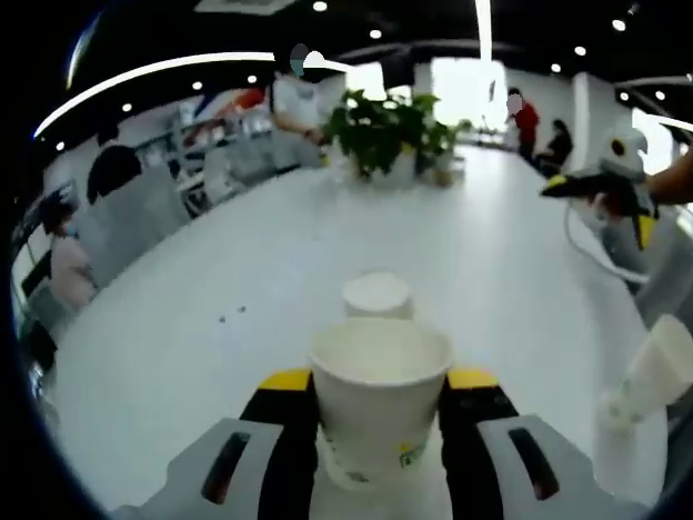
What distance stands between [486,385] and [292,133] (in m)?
1.403

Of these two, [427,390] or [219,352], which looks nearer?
[427,390]

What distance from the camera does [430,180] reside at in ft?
2.150

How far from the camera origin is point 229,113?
13.221 feet

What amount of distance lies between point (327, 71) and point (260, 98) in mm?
1727

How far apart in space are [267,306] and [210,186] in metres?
2.356

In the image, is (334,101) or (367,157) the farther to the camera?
(334,101)

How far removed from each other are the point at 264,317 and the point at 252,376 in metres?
0.088

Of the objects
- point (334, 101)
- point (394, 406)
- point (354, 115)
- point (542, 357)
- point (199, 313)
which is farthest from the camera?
point (334, 101)

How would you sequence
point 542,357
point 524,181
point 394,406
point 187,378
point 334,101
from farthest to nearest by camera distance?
point 334,101 > point 524,181 > point 187,378 > point 542,357 > point 394,406

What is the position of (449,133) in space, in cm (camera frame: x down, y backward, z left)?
(-37.4, -57.5, -29.0)

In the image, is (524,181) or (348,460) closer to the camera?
(348,460)

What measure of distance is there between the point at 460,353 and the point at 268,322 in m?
0.224

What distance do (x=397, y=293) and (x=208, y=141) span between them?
17.417 ft

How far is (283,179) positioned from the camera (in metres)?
1.010

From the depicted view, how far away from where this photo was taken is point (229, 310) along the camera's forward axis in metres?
0.304

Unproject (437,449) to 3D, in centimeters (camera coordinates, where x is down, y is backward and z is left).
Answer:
(14.7, -12.9, -6.6)

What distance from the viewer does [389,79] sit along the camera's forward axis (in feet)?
5.455

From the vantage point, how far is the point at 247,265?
0.405m

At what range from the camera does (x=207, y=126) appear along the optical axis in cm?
372.3

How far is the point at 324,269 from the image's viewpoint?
0.359 m

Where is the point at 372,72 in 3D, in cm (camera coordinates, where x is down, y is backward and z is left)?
(-433.9, -419.3, -45.7)

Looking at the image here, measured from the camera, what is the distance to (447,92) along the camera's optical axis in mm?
3700
